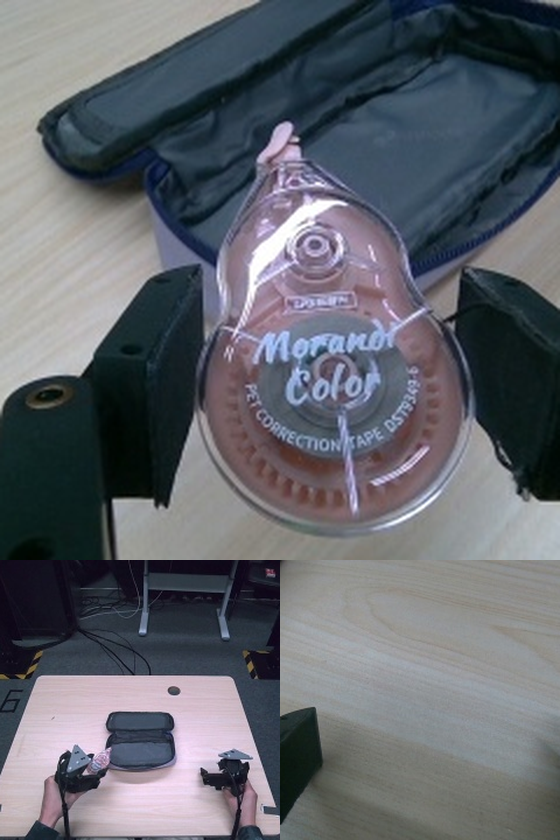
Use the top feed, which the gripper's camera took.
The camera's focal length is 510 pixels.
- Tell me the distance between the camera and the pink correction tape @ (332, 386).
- 7.8 centimeters
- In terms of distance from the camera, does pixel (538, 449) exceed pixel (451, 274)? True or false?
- false
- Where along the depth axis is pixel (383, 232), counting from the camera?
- 9.0 centimeters
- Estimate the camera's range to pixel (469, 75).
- 28.0 centimeters
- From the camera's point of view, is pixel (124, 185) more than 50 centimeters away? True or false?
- false
